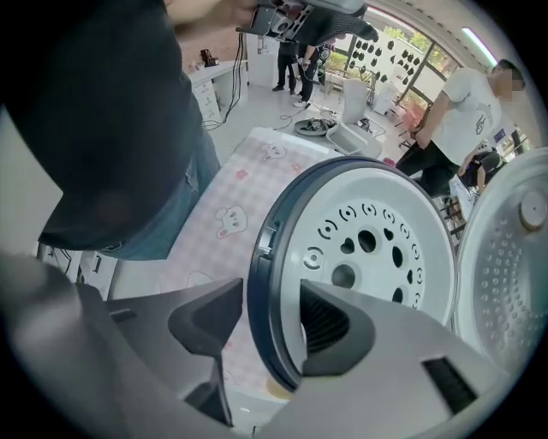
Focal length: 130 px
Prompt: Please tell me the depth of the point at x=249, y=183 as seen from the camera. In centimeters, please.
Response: About 36.6 centimeters.

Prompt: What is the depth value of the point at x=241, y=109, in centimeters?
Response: About 188.7 centimeters.

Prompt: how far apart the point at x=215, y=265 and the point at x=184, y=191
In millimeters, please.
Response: About 199 millimeters.

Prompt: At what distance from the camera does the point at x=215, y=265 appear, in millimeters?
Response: About 287 millimeters.

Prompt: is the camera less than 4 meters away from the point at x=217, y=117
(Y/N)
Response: Y.

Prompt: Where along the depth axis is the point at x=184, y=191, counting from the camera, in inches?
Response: About 11.2 inches.

